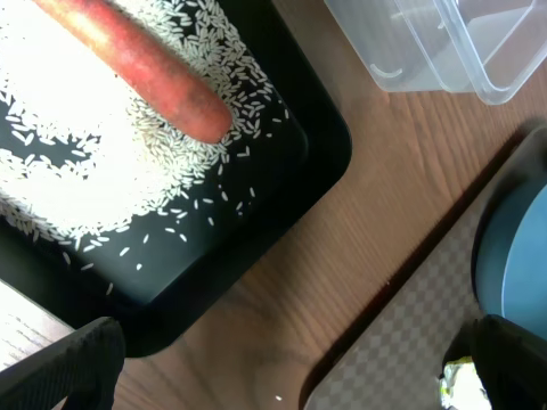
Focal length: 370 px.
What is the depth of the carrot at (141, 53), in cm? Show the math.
Actual span ~ 2.6 cm
Edge pixels: (121, 76), (155, 39)
Apparent span = sqrt((155 - 121)**2 + (76 - 39)**2) = 50 px
Distance from the camera = focal length * actual span / apparent span = 370 * 2.6 / 50 = 19.2 cm
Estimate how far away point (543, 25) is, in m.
0.241
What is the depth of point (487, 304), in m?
0.374
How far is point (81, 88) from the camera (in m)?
0.193
